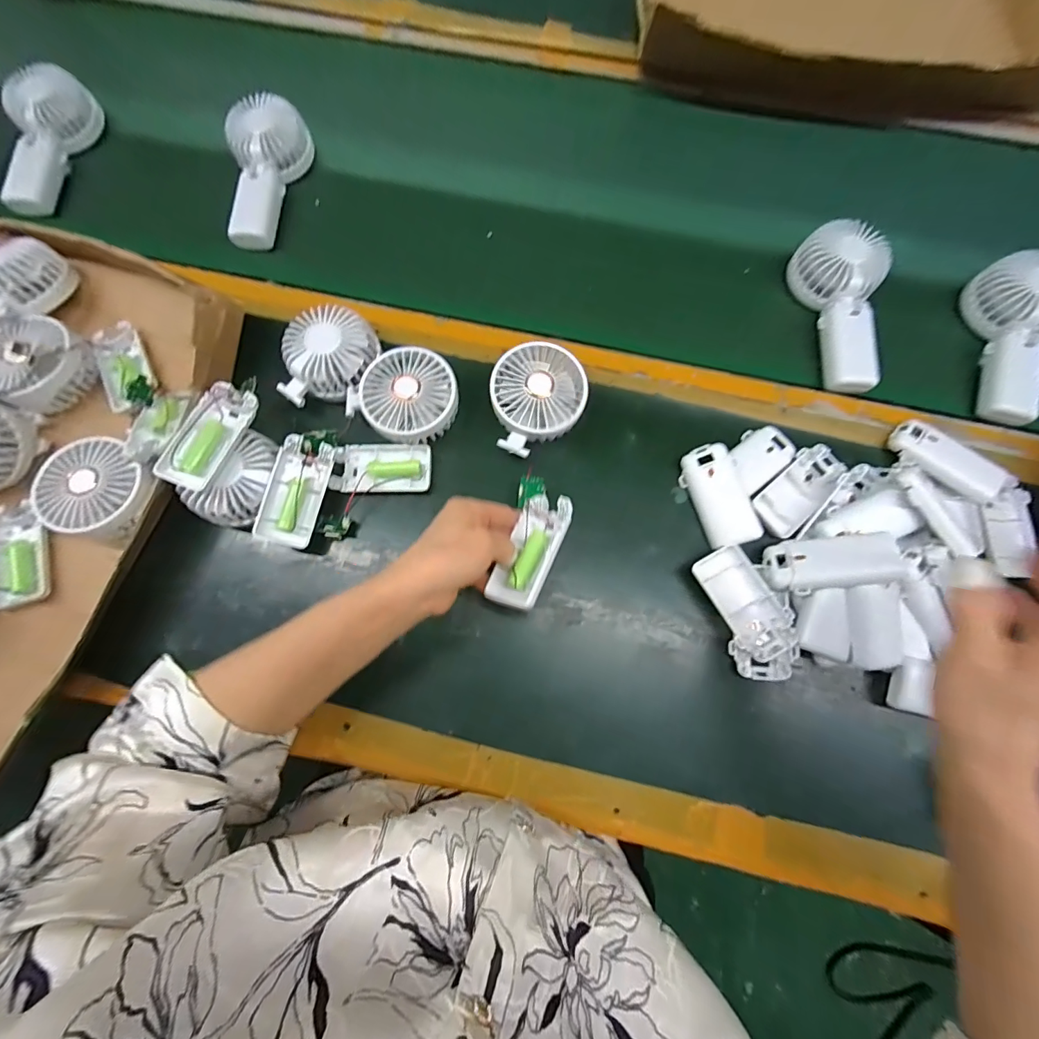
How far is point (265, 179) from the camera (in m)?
0.48
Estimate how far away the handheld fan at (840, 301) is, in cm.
45.0
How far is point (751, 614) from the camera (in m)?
0.37
